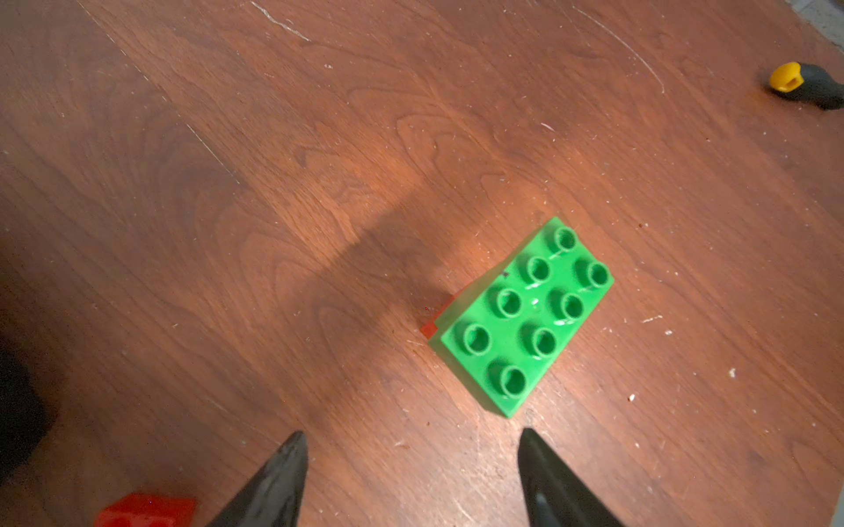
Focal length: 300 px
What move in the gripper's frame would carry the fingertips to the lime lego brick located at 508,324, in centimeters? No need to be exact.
Go 3 cm right, 3 cm up and 2 cm forward.
